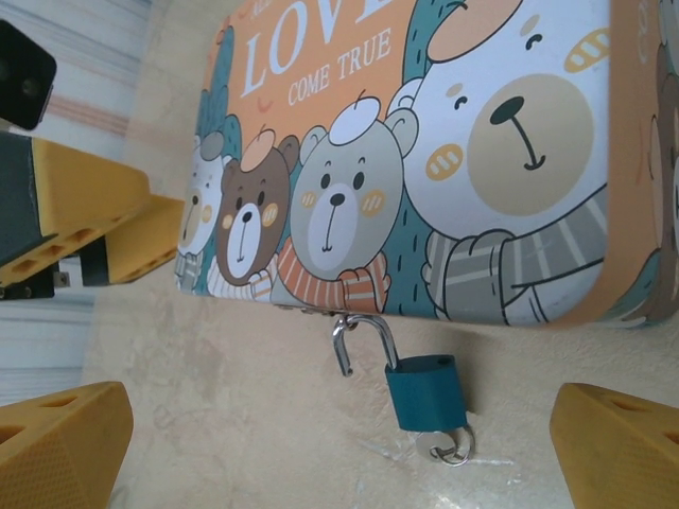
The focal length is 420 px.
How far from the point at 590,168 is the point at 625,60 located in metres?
0.021

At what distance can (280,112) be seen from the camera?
0.140 meters

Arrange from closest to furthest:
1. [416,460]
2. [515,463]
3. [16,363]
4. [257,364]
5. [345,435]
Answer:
[515,463], [416,460], [345,435], [257,364], [16,363]

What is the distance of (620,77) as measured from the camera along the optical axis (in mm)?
67

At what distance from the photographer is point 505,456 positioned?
0.454 ft

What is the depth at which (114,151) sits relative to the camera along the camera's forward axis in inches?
27.21

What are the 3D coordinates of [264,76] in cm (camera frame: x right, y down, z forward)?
(-2.7, -6.4, 15.3)

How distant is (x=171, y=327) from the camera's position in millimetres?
381

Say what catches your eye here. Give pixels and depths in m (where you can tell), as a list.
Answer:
- mottled beige tabletop (212, 424): 0.293 m
- thin silvery shackle (389, 341)
- small wire ring (454, 445)

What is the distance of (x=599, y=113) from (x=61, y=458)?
0.353 ft

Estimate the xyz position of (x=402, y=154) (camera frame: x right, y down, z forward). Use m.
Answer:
(0.015, -0.022, 0.095)

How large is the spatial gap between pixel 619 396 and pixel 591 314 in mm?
27

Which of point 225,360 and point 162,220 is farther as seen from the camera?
point 225,360

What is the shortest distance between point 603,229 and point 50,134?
76.8cm

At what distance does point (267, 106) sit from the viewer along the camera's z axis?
0.148 meters

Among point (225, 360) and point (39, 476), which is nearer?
point (39, 476)

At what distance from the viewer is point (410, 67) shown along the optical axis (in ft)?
0.320

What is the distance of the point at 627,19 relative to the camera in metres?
0.071
